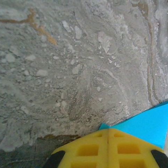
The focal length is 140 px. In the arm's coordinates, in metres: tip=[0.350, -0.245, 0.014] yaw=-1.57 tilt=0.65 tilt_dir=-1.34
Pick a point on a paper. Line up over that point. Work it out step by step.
Paper: at (148, 122)
Spot straight below the gripper: (105, 134)
Error right in the picture ≈ 0.046 m
Error up in the picture ≈ -0.007 m, ignoring height (the point only appears above the landing spot because of the viewpoint)
Picture right, in the arm's axes = (cos(yaw), sin(yaw)) = (cos(-1.57), sin(-1.57)) = (0.001, -1.000)
Picture up, in the arm's axes = (-sin(yaw), cos(yaw)) = (1.000, 0.001)
Move = error right × picture right + error up × picture up = 0.046 × (0.001, -1.000) + (-0.007) × (1.000, 0.001) = (-0.007, -0.046) m
New position = tip + move = (0.350, -0.245) + (-0.007, -0.046) = (0.343, -0.291) m
Length of the move = √((-0.007)² + (-0.046)²) = 0.047 m
Lined up to begin with (within 0.02 m)? 0.047 ≥ 0.02, so no
